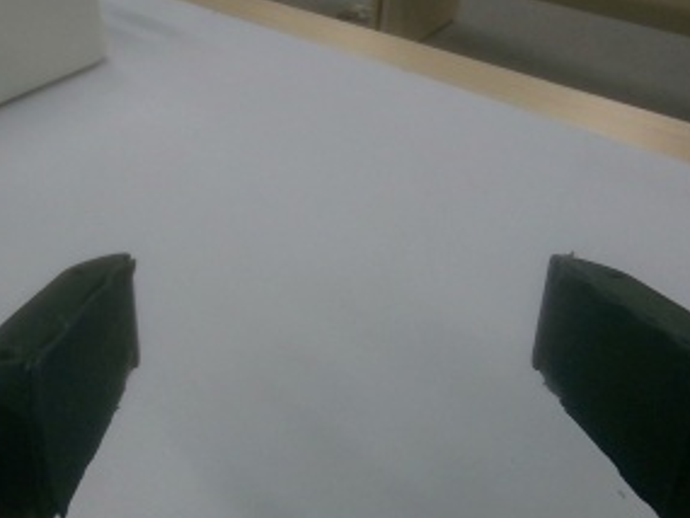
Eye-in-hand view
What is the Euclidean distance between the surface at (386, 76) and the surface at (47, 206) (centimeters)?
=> 25 cm.
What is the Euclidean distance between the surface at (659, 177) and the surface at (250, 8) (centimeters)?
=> 41 cm.
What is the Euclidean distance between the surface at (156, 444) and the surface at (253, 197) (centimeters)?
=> 14 cm.
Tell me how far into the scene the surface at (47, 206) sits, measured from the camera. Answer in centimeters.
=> 27 cm.
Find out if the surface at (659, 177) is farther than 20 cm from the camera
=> Yep.
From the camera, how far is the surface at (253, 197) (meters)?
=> 0.29 m.
